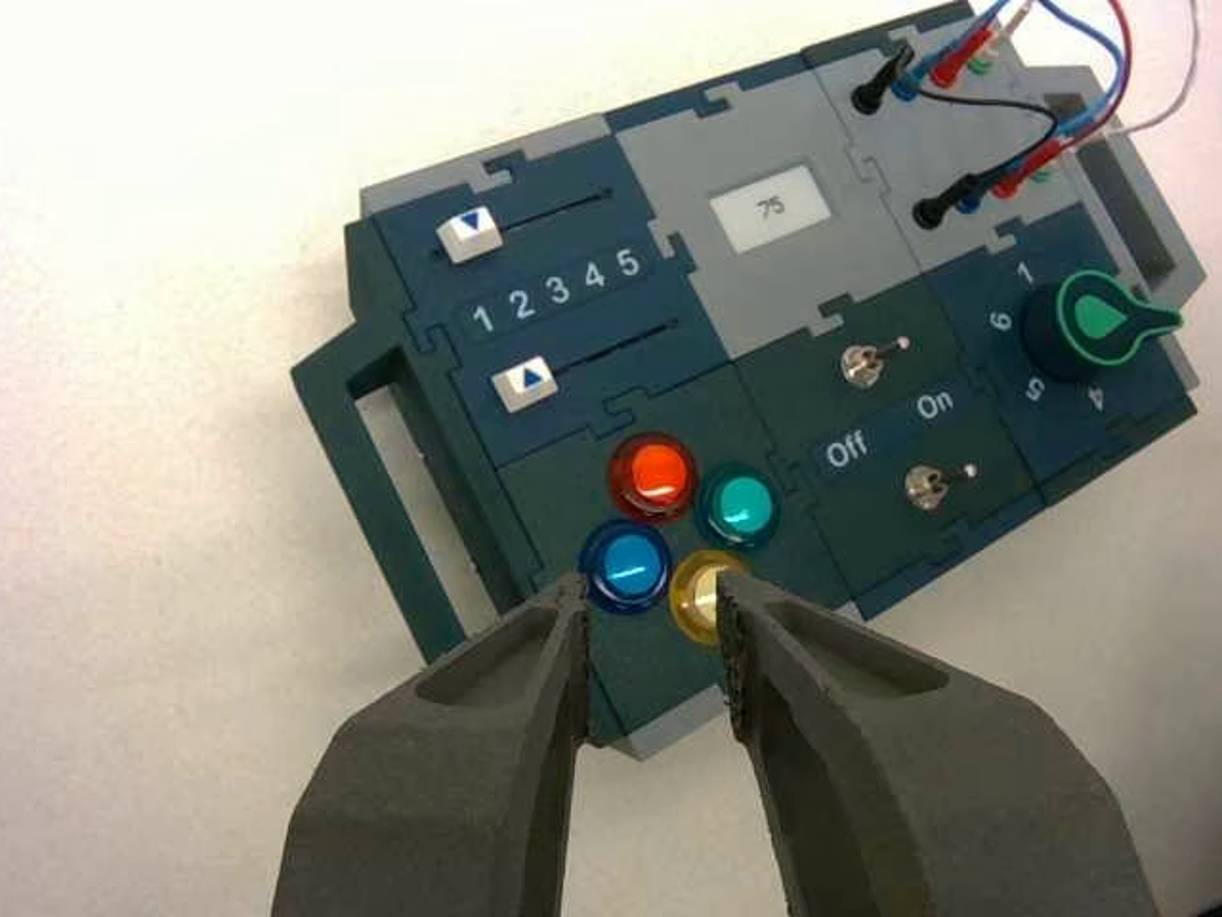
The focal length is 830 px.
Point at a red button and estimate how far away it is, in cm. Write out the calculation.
Position in the image: (653, 469)
Edge pixels: (610, 476), (694, 476)
Apparent size = 694 - 610 = 84 px
Physical size ≈ 3.0 cm
Distance from the camera = focal length · physical size / apparent size = 830 · 3.0 / 84 = 29.6 cm
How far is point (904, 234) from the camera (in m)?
0.347
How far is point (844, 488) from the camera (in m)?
0.316
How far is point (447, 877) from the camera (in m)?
0.069
